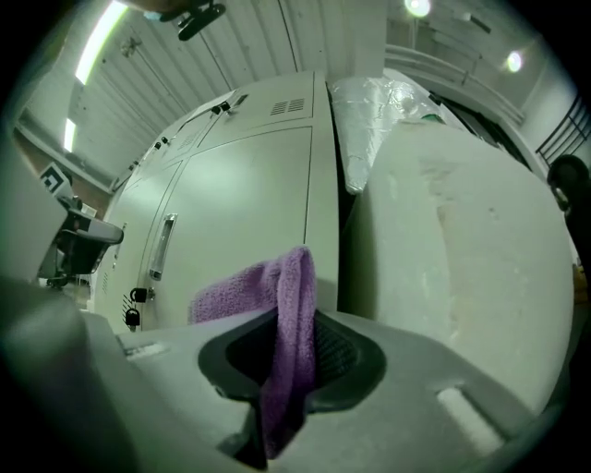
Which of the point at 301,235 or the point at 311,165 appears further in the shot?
the point at 311,165

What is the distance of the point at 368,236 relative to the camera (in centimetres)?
16.0

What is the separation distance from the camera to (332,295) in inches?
4.38

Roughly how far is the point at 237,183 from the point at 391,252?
0.195 m

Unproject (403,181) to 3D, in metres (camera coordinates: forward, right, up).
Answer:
(0.084, 0.078, 0.040)

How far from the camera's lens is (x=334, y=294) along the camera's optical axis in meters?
0.111

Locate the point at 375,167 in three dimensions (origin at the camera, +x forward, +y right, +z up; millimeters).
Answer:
(133, 87, 76)

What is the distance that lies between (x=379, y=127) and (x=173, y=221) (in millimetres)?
458

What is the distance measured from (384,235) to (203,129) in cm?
48.0

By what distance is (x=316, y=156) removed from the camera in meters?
0.162

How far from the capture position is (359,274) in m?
0.183

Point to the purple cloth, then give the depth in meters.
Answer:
[247,289], 0.118 meters

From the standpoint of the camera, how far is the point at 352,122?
26.6cm

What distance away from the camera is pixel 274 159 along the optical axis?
17.5 centimetres

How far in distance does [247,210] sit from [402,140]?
0.163 metres

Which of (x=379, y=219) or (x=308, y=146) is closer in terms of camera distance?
(x=379, y=219)

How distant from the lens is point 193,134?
29.8 centimetres

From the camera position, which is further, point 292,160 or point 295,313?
point 292,160
